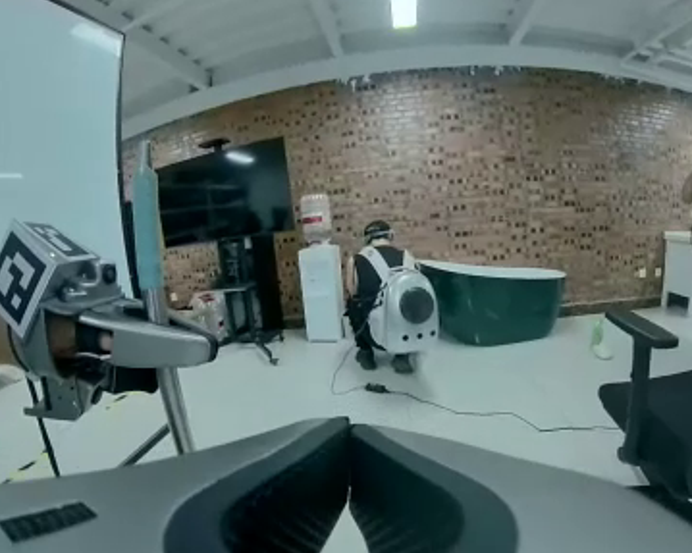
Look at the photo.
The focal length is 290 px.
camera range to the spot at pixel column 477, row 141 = 234 cm.
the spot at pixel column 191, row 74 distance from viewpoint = 236 cm.
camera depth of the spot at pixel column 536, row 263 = 242 cm.
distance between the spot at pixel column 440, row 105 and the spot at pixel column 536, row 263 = 169 cm.
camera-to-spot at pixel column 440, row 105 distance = 233 cm.
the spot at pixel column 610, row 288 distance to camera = 231 cm.
